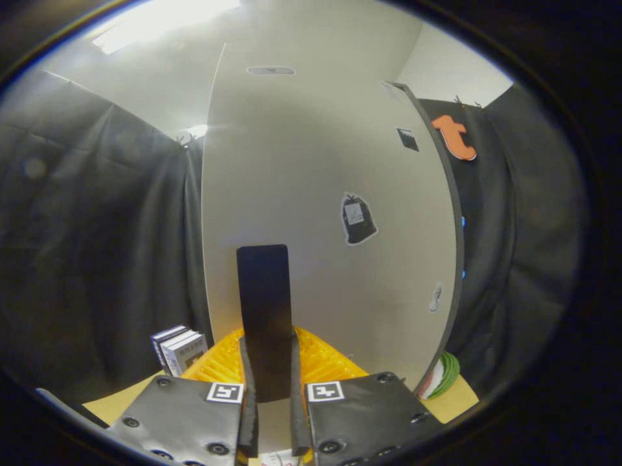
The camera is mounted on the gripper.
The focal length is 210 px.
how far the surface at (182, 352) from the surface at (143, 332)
about 28.9 centimeters
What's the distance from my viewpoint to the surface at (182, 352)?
about 43.1 centimeters
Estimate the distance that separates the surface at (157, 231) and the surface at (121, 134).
about 49.2 centimeters
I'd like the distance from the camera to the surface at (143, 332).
about 53.2 centimeters
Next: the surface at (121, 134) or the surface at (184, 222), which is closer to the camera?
the surface at (121, 134)
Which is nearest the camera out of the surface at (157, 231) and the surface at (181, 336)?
the surface at (181, 336)
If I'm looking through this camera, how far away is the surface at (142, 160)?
about 60.3 centimeters
